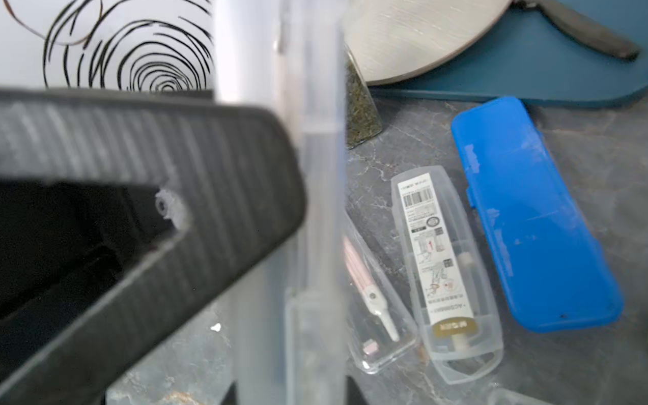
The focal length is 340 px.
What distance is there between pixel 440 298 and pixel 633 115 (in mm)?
172

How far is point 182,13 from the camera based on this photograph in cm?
52.5

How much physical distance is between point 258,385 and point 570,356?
202mm

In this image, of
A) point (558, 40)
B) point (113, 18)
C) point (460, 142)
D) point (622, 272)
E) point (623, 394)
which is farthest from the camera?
point (113, 18)

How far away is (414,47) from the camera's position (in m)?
0.35

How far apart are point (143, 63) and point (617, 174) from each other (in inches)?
23.72

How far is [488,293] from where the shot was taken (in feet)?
0.70

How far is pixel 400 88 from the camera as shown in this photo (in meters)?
0.34

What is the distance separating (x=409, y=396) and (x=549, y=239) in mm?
120

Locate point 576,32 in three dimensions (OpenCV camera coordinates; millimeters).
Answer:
(195, -123, 284)

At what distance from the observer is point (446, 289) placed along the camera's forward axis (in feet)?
0.73

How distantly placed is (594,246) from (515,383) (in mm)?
83

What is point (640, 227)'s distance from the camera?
21.2 centimetres

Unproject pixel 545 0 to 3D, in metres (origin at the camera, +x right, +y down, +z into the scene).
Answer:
(0.190, -0.163, 0.313)

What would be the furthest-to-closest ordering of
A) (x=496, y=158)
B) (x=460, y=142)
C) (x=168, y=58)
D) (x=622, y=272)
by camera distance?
(x=168, y=58)
(x=460, y=142)
(x=496, y=158)
(x=622, y=272)

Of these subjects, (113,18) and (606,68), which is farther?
(113,18)

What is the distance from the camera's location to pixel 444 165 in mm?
288

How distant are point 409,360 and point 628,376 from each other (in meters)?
0.11

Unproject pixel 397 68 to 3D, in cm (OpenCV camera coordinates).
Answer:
(7.1, -12.4, 34.7)

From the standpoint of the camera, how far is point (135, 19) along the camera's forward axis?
0.50 metres

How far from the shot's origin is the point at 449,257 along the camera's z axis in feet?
0.76

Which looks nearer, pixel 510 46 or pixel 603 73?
pixel 603 73
